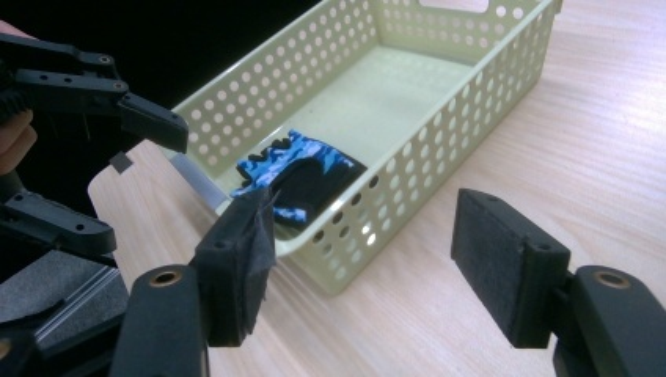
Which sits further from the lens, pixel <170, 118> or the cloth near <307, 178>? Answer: the cloth near <307, 178>
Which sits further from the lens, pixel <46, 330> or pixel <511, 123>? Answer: pixel <46, 330>
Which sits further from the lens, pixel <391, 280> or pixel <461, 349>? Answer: pixel <391, 280>
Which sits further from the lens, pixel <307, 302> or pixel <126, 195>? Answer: pixel <126, 195>
